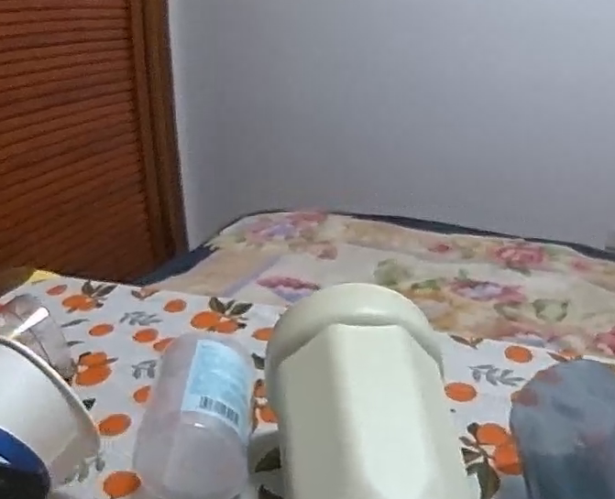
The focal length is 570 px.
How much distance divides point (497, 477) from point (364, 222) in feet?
3.90

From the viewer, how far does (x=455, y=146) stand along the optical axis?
6.887ft

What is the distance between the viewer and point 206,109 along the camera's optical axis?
240.6 cm

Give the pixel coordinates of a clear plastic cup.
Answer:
(197, 418)

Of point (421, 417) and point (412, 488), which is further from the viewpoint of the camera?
point (421, 417)

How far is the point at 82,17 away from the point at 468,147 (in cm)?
148.8

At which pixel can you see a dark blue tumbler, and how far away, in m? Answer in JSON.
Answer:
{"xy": [594, 455], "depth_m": 0.198}

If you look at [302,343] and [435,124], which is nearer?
[302,343]

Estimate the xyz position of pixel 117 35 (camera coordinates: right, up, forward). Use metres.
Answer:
(-0.433, 0.508, 1.190)

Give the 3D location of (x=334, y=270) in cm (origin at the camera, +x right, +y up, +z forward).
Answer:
(5.5, -4.4, 118.4)

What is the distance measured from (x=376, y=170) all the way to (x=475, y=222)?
17.47 inches

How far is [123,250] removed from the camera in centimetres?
128.1

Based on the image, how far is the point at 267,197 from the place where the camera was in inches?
96.51

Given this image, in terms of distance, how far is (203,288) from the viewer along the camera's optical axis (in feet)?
3.42

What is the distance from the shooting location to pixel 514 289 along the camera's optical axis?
3.609 ft

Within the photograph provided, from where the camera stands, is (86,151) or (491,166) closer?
(86,151)

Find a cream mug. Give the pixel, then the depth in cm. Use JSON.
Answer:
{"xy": [369, 446], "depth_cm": 19.0}

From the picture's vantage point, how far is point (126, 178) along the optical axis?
1.28 meters

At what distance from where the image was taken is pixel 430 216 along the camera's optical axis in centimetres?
223.3

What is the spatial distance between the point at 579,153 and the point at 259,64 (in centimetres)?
130.8
